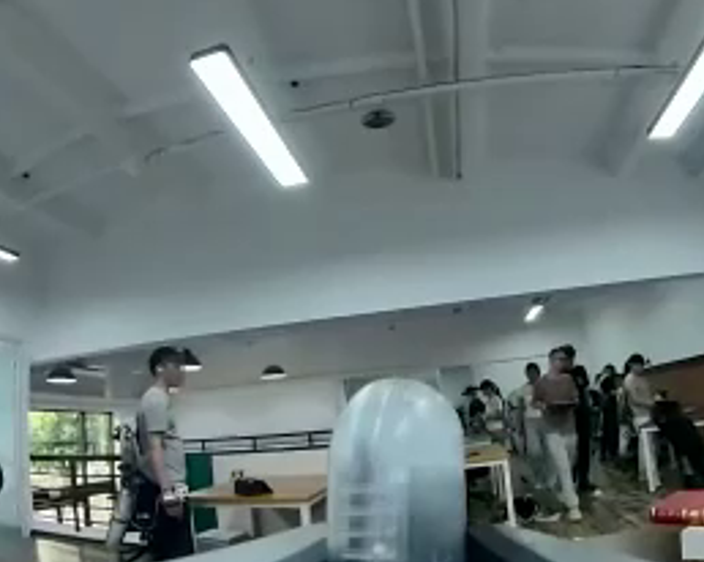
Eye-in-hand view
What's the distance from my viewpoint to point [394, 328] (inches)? Roughly 219.5 in.
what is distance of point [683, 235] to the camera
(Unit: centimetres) Looks like 312.1 cm.
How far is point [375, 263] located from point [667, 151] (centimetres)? I'd say 309.4 cm.
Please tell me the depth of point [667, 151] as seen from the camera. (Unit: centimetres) Maybe 326.2 cm.
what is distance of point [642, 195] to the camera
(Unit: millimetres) 3338 mm or so.
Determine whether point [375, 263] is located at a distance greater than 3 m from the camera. yes
